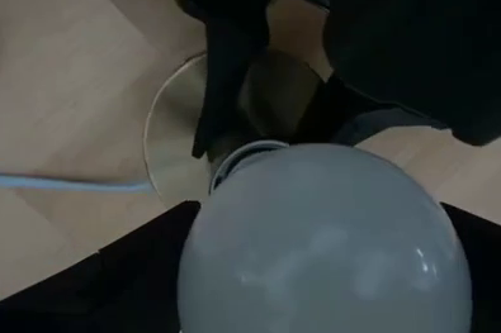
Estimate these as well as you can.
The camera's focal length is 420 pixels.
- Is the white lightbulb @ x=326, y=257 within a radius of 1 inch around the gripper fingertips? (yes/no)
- no
